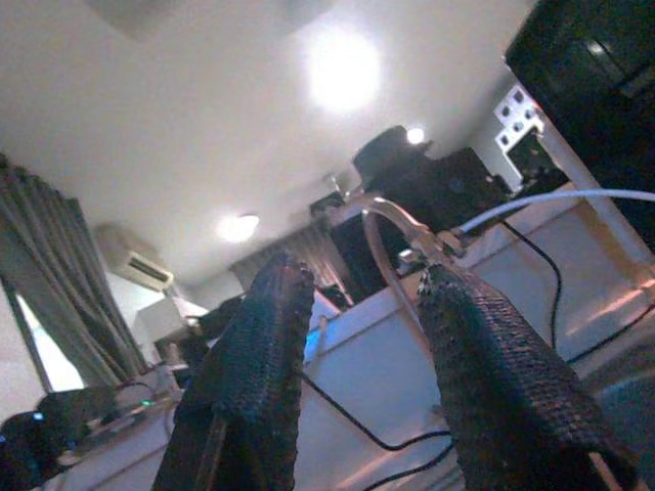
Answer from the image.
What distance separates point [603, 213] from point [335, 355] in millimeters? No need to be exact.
409
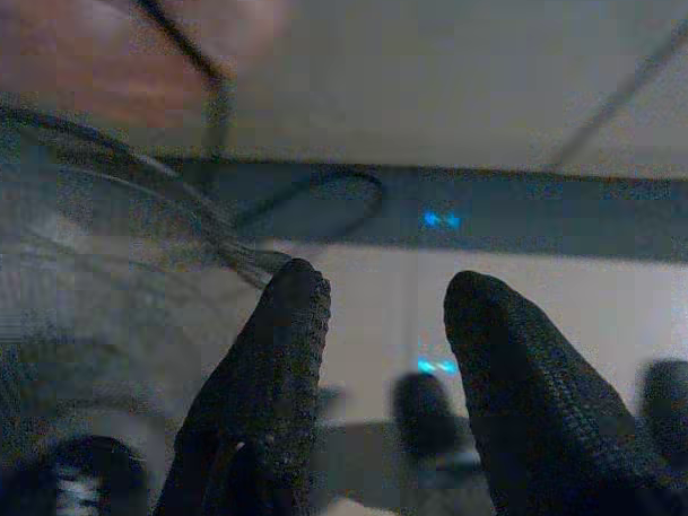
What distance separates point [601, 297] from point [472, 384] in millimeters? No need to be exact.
617
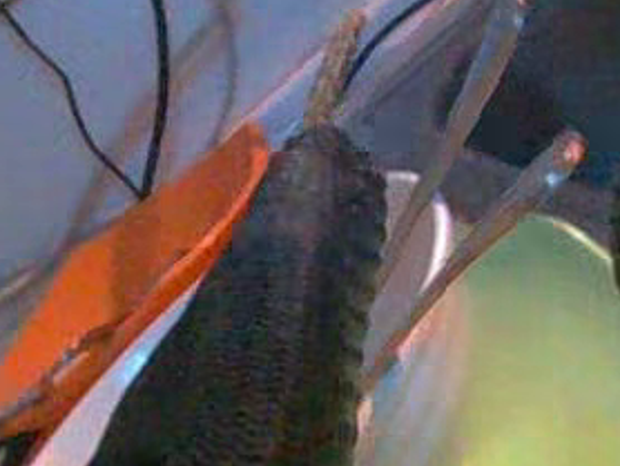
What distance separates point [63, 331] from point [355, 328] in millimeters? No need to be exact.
424
